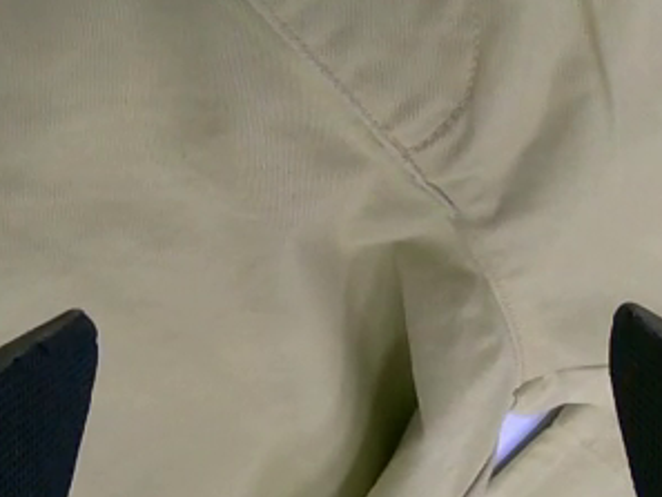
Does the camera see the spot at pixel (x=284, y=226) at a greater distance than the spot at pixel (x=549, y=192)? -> No
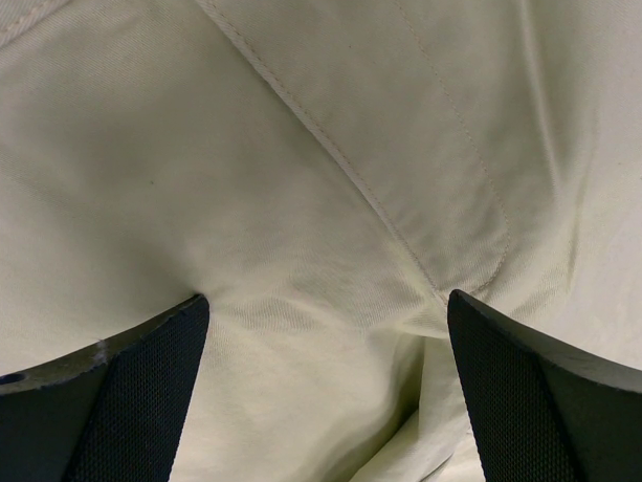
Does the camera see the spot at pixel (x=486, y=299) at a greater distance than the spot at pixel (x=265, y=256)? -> Yes
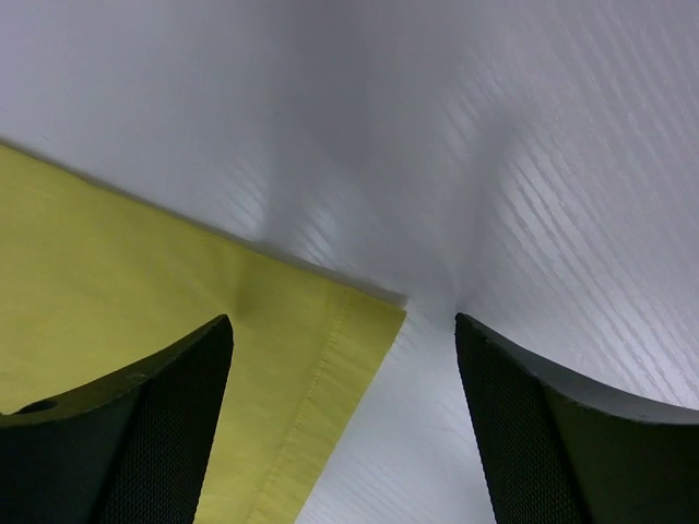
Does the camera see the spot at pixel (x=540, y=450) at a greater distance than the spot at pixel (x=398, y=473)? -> No
